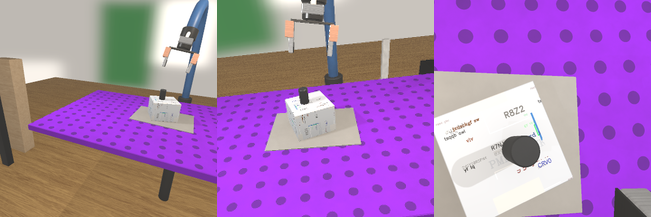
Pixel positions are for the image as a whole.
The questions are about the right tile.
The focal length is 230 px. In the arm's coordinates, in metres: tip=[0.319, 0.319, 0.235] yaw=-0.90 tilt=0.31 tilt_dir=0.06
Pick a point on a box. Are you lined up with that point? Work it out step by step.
Box: at (483, 157)
Spot straight below the gripper: (484, 168)
Offset right in the image ≈ -0.001 m
Offset up in the image ≈ 0.013 m
Image right, in the arm's axes = (cos(yaw), sin(yaw)) = (cos(-0.90), sin(-0.90)) = (0.622, -0.783)
Image up, in the arm's axes = (-sin(yaw), cos(yaw)) = (0.783, 0.622)
Move = offset right × image right + offset up × image up = -0.001 × (0.622, -0.783) + 0.013 × (0.783, 0.622) = (0.010, 0.009) m
New position = tip + move = (0.319, 0.319) + (0.010, 0.009) = (0.329, 0.328) m
Distance to move = √(0.010² + 0.009²) = 0.013 m
Lined up (within 0.02 m)? 0.013 < 0.02, so yes
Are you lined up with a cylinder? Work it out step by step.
Cylinder: at (521, 150)
Spot straight below the gripper: (484, 168)
Offset right in the image ≈ 0.030 m
Offset up in the image ≈ 0.022 m
Image right, in the arm's axes = (cos(yaw), sin(yaw)) = (cos(-0.90), sin(-0.90)) = (0.622, -0.783)
Image up, in the arm's axes = (-sin(yaw), cos(yaw)) = (0.783, 0.622)
Move = offset right × image right + offset up × image up = 0.030 × (0.622, -0.783) + 0.022 × (0.783, 0.622) = (0.036, -0.010) m
New position = tip + move = (0.319, 0.319) + (0.036, -0.010) = (0.355, 0.309) m
Distance to move = √(0.036² + (-0.010)²) = 0.037 m
Lined up (within 0.02 m)? 0.037 ≥ 0.02, so no
